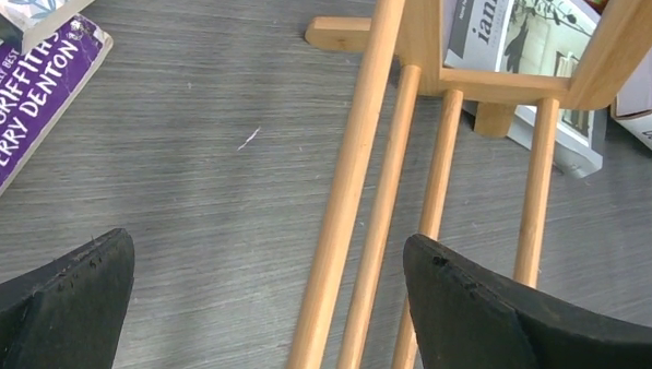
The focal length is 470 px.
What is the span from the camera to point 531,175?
0.361m

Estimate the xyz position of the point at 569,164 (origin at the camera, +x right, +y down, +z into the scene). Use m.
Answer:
(0.241, -0.020, 0.497)

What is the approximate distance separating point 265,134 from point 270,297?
0.118 meters

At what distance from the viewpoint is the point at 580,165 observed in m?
0.492

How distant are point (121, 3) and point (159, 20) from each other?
0.087ft

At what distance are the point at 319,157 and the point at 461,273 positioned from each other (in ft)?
0.872

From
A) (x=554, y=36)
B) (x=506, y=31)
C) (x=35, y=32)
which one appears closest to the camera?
(x=35, y=32)

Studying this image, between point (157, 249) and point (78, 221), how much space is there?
52mm

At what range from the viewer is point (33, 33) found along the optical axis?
0.224 metres

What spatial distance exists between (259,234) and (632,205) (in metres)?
0.468

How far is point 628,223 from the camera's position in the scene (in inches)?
22.56

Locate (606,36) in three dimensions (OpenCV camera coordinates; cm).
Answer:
(16.3, -8.7, 29.2)

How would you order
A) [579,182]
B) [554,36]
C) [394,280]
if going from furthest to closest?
[579,182]
[554,36]
[394,280]

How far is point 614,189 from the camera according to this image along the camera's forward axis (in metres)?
0.565

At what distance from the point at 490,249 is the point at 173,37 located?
33.3 cm

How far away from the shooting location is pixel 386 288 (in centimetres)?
38.8

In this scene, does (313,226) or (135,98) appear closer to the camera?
(135,98)

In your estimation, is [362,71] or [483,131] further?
[483,131]

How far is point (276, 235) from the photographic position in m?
0.342

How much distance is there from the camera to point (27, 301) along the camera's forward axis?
0.081 meters

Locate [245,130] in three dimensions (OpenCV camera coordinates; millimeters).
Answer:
(-59, -39, 337)

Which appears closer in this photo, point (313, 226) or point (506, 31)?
point (313, 226)

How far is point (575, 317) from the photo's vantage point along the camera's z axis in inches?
3.28
